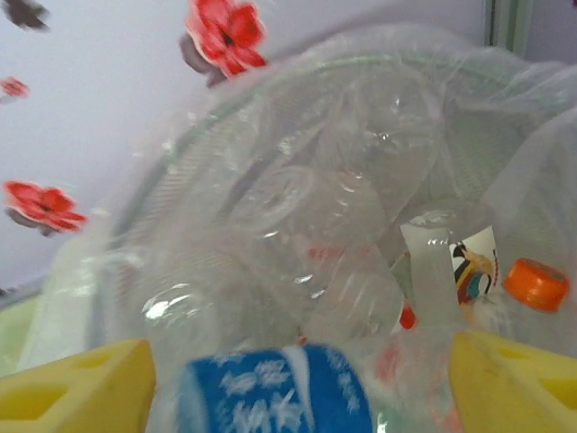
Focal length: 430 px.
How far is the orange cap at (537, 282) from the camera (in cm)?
24.4
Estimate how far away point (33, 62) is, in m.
0.397
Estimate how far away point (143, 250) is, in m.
0.219
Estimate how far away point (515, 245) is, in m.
0.266
